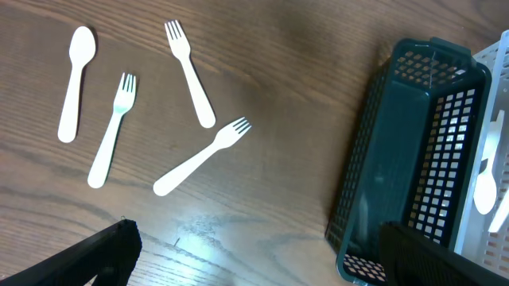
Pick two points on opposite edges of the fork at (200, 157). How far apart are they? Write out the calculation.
Actual size ≈ 16.1 cm
Endpoints: (156, 193), (247, 120)
Apparent size = √((247 - 156)² + (193 - 120)²) = 117 px
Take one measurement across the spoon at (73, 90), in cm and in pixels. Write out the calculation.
Actual size ≈ 16.3 cm
Endpoints: (64, 141), (86, 27)
Apparent size = √((86 - 64)² + (141 - 27)²) = 116 px
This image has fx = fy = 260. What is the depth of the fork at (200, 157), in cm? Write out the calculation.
Depth = focal length × actual size / apparent size = 260 × 16.1 / 117 = 35.8 cm
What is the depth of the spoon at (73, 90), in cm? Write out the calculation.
Depth = focal length × actual size / apparent size = 260 × 16.3 / 116 = 36.5 cm
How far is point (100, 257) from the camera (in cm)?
7.5
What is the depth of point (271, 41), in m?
0.385
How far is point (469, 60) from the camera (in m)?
0.310
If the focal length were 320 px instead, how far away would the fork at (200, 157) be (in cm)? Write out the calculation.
Depth = focal length × actual size / apparent size = 320 × 16.1 / 117 = 44.0 cm
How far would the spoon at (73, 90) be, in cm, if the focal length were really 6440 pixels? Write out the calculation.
Depth = focal length × actual size / apparent size = 6440 × 16.3 / 116 = 904.9 cm
